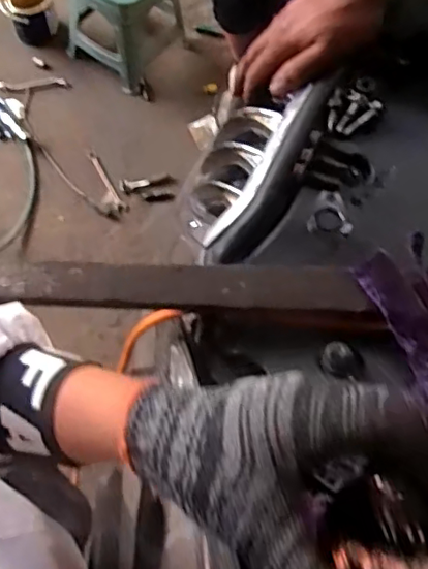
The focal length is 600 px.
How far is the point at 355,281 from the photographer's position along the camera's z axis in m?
0.456

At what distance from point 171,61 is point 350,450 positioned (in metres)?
1.705

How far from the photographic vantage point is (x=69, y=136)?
1709 mm

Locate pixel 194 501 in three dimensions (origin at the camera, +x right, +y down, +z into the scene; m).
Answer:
(-0.010, 0.097, 0.301)

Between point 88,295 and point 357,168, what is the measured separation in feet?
0.800

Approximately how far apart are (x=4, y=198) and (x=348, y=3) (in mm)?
1309

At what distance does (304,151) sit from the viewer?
0.505 meters

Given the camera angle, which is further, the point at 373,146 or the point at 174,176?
the point at 174,176

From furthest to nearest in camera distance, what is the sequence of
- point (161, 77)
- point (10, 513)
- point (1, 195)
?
point (161, 77)
point (1, 195)
point (10, 513)

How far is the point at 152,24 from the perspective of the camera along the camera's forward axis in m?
1.777

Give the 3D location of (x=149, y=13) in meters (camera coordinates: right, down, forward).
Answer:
(-0.192, -0.831, 1.742)

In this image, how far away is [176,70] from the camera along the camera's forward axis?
180.3 cm

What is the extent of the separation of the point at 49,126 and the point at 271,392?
1.597m

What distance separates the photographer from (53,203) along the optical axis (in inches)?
64.97

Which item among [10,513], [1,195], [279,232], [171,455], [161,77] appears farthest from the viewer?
[161,77]

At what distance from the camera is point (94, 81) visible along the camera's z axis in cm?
177.2

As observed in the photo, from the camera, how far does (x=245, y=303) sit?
1.499 ft

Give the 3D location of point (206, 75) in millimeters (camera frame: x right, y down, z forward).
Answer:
(-19, -646, 1808)

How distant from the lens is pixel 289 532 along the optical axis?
0.944ft

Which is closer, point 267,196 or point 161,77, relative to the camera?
point 267,196

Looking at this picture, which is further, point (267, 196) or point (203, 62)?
point (203, 62)

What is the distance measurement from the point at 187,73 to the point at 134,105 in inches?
7.80

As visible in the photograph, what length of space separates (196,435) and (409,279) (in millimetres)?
226
